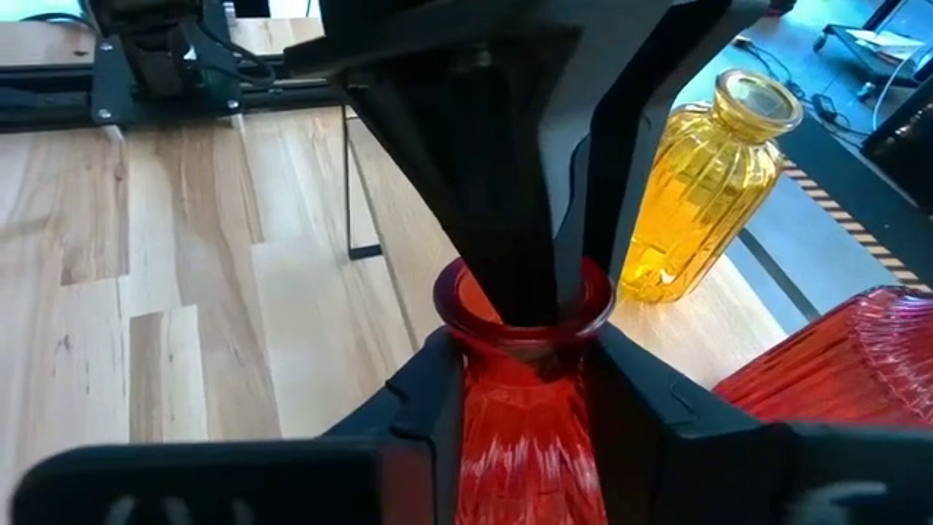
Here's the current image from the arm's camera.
Input: If a tool sweeps the amber vase near (717, 159) rightward in the camera image, does the amber vase near (717, 159) get closer to the ribbed red vase near (529, 480)?
Output: no
Input: Compared with the ribbed red vase near (529, 480), does the amber vase near (717, 159) need the focus ring turned more toward minimum focus?
Output: no
Input: In 'the ribbed red vase near (529, 480) is ___ the camera than the amber vase near (717, 159)', which phrase, farther from or closer to, would make the sentence wrong?
Output: farther from
Input: Which vertical rule-of-thirds line is the amber vase near (717, 159) nearer to: right or left?
Output: right
